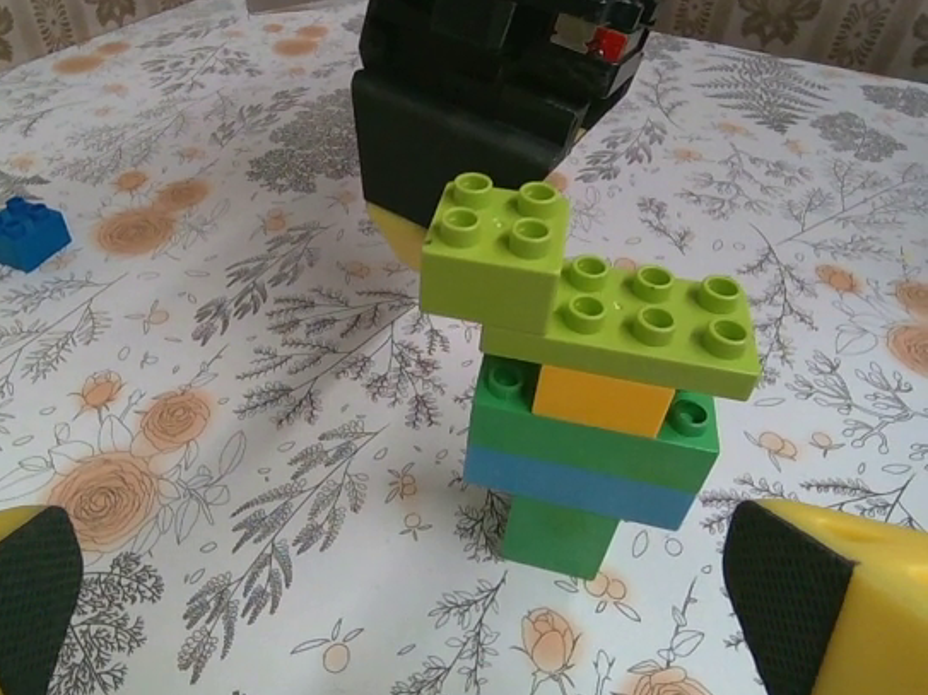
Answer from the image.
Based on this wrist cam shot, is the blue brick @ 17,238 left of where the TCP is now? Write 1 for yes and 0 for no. 1
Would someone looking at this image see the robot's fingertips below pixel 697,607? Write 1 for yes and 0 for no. 0.
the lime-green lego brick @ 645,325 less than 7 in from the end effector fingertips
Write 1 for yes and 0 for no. 1
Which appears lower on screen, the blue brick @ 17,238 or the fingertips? The fingertips.
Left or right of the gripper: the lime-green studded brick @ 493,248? Right.
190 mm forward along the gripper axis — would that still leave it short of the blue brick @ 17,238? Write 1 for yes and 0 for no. 1
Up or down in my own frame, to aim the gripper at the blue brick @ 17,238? Down.
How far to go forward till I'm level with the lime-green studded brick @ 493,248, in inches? 2.8 in.
